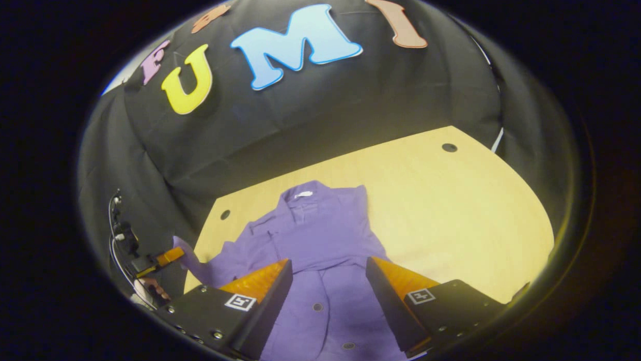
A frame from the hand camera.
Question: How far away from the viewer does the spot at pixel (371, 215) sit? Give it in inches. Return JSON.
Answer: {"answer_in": 14.0}

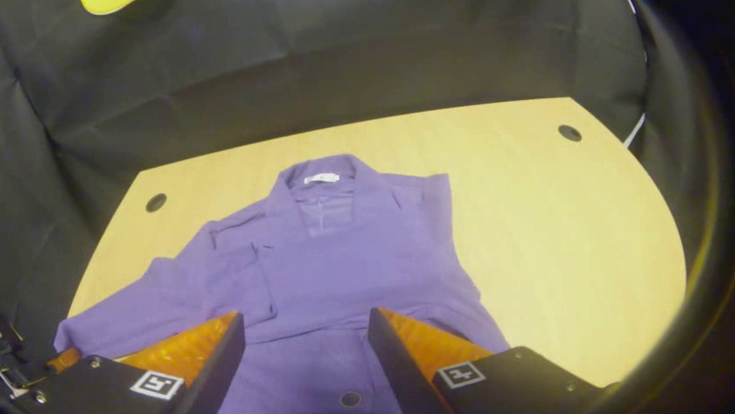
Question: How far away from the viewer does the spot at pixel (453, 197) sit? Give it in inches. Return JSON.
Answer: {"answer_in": 15.4}

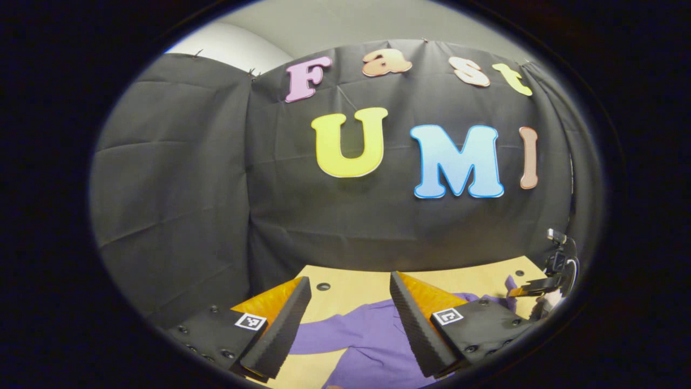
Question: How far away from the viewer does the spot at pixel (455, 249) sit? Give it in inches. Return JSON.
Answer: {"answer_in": 24.4}

